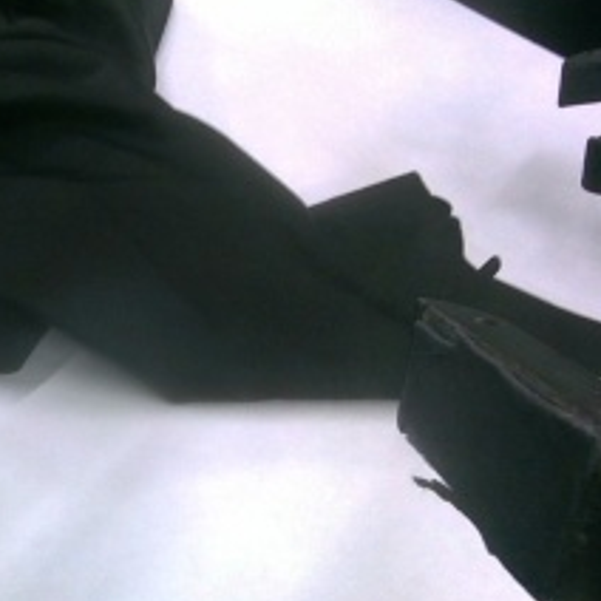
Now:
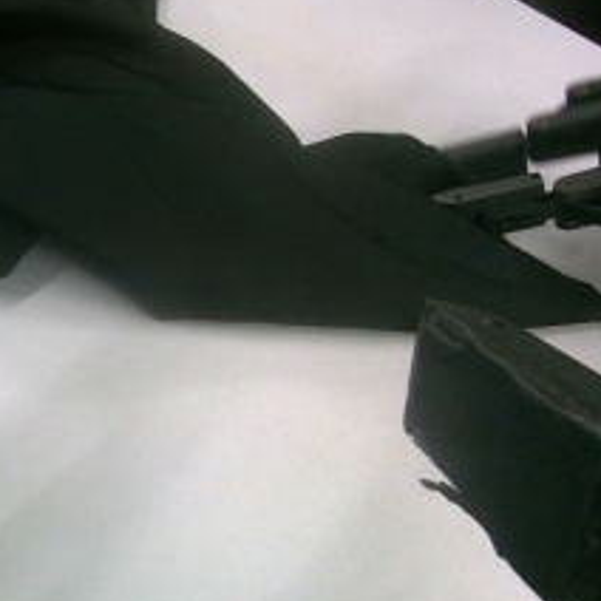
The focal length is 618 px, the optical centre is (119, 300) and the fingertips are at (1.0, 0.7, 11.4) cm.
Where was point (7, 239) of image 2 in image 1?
[15, 335]
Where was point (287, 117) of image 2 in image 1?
[295, 184]
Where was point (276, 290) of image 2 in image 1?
[287, 364]
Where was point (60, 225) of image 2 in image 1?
[63, 314]
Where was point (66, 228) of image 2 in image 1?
[69, 316]
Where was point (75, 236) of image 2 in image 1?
[79, 325]
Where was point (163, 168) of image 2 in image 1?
[169, 250]
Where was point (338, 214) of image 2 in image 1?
[349, 285]
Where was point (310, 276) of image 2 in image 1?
[321, 348]
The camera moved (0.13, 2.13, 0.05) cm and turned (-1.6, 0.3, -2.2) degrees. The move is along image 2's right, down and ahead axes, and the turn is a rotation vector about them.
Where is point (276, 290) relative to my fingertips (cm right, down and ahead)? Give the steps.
In image 1: (287, 364)
Lens distortion: small
Corrected for the turn = (287, 364) rotated by (1.6, -0.3, 2.2) degrees = (281, 353)
Disparity in y = 353 - 290 = 63 px
Pixels from centre = 353 - 300 = 53 px
Depth = (focal length * move down - pixels from centre * move ahead) / disparity = (618 * 2.13 - 53 * 0.05) / 63 = (1316.34 - 2.65) / 63 = 1313.69 / 63 = 20.9 cm
Right of the camera = (x - centre x) * depth / focal length = (276 - 119) * 20.9 / 618 = 5.3 cm
Down from the camera = (y - centre y) * depth / focal length = (290 - 300) * 20.9 / 618 = -0.3 cm
Offset = (right, down, depth) - fingertips = (5.3, -0.3, 20.9) - (1.0, 0.7, 11.4) = (4.3, -1.0, 9.5) cm
If I closed now, would that point be between the fingertips? no
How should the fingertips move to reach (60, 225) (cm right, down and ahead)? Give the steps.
In image 1: (63, 314)
Lens distortion: small
Corrected for the turn = (63, 314) rotated by (1.6, -0.3, 2.2) degrees = (60, 295)
Disparity in y = 295 - 225 = 70 px
Pixels from centre = 295 - 300 = -5 px
Depth = (focal length * move down - pixels from centre * move ahead) / disparity = (618 * 2.13 - (-5) * 0.05) / 70 = (1316.34 - (-0.25)) / 70 = 1316.59 / 70 = 18.8 cm
Right of the camera = (x - centre x) * depth / focal length = (60 - 119) * 18.8 / 618 = -1.8 cm
Down from the camera = (y - centre y) * depth / focal length = (225 - 300) * 18.8 / 618 = -2.3 cm
Offset = (right, down, depth) - fingertips = (-1.8, -2.3, 18.8) - (1.0, 0.7, 11.4) = (-2.8, -3.0, 7.4) cm
If I closed now, would that point be between the fingertips? no
